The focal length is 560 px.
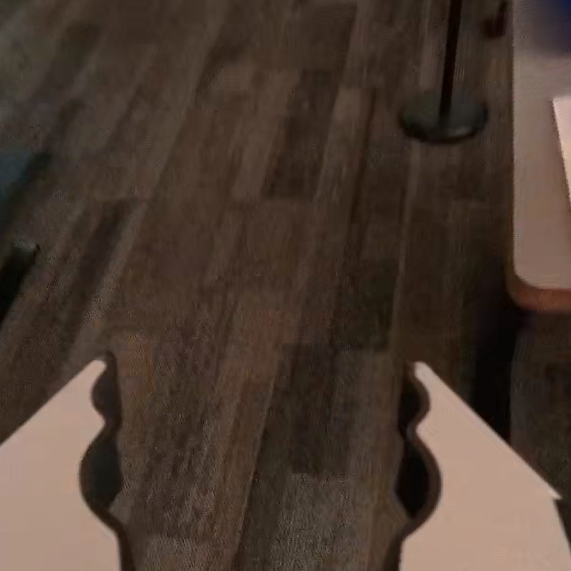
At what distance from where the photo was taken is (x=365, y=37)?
2176 millimetres

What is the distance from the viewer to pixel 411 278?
1448 mm

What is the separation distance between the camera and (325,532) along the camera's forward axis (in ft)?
3.429

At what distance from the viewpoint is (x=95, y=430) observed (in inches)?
3.86

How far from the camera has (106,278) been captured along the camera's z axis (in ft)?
5.245

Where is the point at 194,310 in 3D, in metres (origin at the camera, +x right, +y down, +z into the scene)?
(-0.239, 0.083, 1.474)

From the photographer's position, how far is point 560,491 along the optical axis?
104.2cm

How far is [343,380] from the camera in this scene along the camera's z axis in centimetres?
127.5

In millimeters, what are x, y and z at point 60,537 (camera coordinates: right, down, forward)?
(-32, 36, 73)

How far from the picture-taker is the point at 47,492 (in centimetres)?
8.2

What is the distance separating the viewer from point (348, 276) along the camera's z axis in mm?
1481
